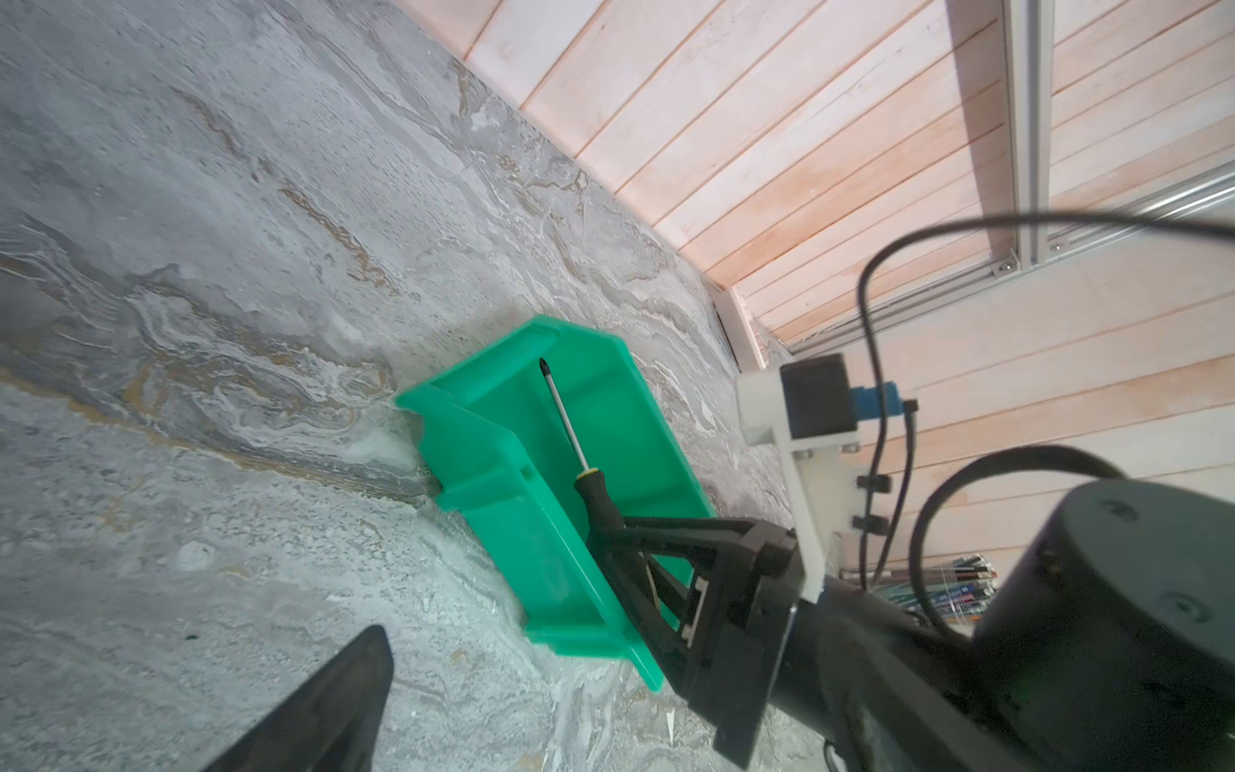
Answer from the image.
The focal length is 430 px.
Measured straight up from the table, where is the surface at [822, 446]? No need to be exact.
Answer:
Its height is 0.18 metres.
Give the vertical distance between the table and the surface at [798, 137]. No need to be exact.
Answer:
Its height is 0.17 metres.
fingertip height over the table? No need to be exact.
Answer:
The tips are 0.15 metres up.
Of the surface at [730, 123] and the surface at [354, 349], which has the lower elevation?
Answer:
The surface at [354, 349] is lower.
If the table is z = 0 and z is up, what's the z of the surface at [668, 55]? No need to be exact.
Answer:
It's 0.11 metres up.
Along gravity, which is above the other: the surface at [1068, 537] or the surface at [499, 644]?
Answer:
The surface at [1068, 537] is higher.
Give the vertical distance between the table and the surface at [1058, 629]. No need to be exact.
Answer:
Its height is 0.23 metres.
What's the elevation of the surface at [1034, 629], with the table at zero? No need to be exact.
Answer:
It's 0.22 metres up.
